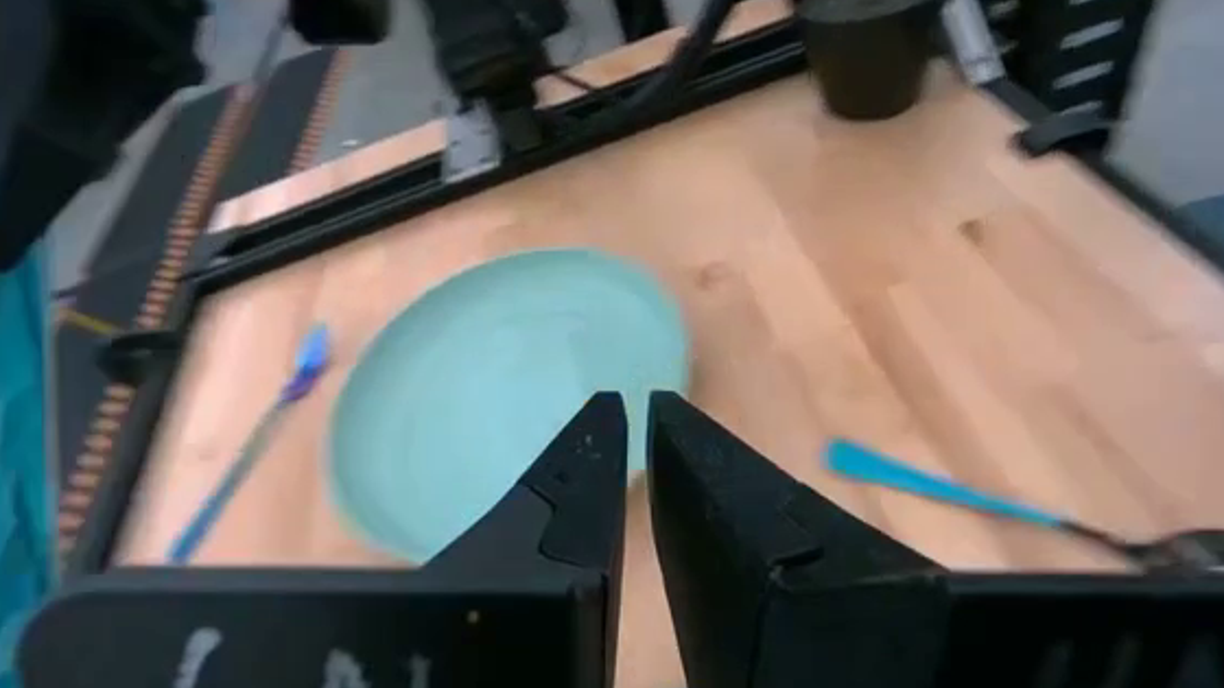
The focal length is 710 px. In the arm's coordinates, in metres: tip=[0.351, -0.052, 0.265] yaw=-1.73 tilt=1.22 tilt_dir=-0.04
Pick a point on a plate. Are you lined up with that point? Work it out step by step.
Plate: pixel (503, 392)
Going straight down, the gripper lands: below the picture
Offset right in the picture ≈ -0.141 m
Offset up in the picture ≈ 0.261 m
Picture right, in the arm's axes = (cos(yaw), sin(yaw)) = (cos(-1.73), sin(-1.73)) = (-0.159, -0.987)
Picture up, in the arm's axes = (-sin(yaw), cos(yaw)) = (0.987, -0.159)
Move = offset right * picture right + offset up * picture up = -0.141 * (-0.159, -0.987) + 0.261 * (0.987, -0.159) = (0.280, 0.098) m
Target = tip + move = (0.351, -0.052) + (0.280, 0.098) = (0.631, 0.046) m
Length of the move = sqrt(0.280^2 + 0.098^2) = 0.297 m
Lined up (within 0.02 m)? 0.297 >= 0.02, so no
